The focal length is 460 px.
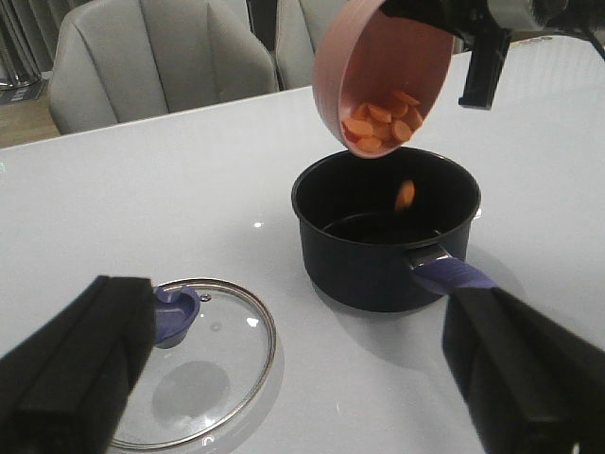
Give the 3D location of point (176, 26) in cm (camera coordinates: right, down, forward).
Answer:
(-29.1, -40.9, 106.6)

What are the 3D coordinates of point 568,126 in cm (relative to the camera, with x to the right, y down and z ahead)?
(38.8, -11.7, 68.4)

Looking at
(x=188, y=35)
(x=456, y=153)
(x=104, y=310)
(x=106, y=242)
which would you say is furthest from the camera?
(x=188, y=35)

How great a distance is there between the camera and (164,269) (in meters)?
0.501

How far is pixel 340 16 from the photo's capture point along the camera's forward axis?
33.2cm

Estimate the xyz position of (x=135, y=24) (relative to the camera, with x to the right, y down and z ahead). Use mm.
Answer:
(-378, -409, 1052)

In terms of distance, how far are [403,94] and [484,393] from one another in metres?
0.344

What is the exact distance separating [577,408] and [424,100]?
35.1cm

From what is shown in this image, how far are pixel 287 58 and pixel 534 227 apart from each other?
73.5cm

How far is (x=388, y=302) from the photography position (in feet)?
1.329

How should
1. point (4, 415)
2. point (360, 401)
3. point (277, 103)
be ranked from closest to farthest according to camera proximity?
point (4, 415) < point (360, 401) < point (277, 103)

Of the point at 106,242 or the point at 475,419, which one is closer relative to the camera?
the point at 475,419

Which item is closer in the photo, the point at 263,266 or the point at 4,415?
the point at 4,415

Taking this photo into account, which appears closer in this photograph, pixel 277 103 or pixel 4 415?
pixel 4 415

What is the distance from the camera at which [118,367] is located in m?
0.080

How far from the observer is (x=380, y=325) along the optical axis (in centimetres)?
41.0

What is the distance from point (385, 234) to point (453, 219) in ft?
0.261

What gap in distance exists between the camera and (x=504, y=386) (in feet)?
0.254

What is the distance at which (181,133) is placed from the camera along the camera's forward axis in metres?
0.786

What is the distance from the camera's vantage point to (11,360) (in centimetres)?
7.2

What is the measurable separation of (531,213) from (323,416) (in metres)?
0.333

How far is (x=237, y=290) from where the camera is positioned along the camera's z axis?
452 millimetres

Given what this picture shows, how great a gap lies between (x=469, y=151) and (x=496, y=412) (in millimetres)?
614
